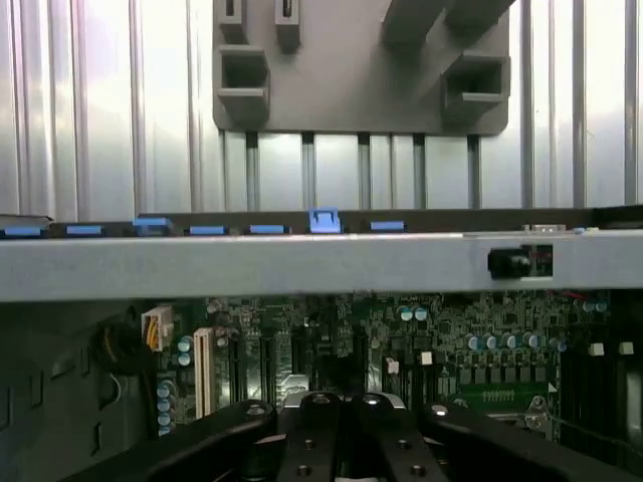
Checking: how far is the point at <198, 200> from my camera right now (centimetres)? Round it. 28
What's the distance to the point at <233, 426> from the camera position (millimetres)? 92
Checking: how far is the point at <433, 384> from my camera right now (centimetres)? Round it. 26
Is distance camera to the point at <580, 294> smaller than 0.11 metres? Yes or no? No.
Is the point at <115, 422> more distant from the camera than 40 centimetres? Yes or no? No.
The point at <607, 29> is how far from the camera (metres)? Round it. 0.29
